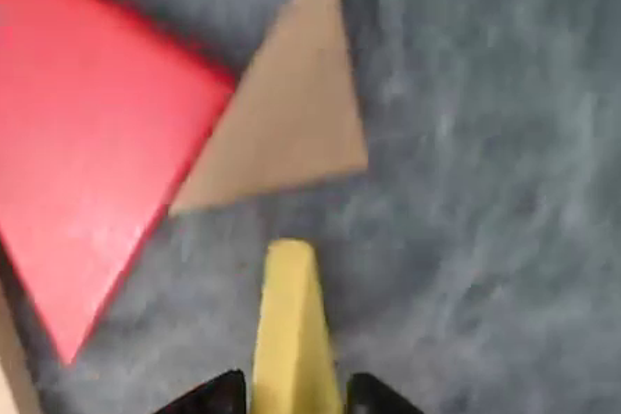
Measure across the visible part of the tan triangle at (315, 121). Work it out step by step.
True span: about 2.4 cm
Edges: (241, 80), (367, 151)
Apparent span = sqrt((367 - 241)^2 + (151 - 80)^2) = 145 px
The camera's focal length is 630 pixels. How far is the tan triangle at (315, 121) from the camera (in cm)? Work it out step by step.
Depth = focal length * true span / apparent span = 630 * 2.4 / 145 = 10.4 cm
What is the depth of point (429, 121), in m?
0.110
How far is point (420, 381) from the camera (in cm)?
13.9
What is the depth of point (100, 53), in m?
0.100
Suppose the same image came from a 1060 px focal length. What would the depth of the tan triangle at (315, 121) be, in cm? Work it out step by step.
Depth = focal length * true span / apparent span = 1060 * 2.4 / 145 = 17.5 cm
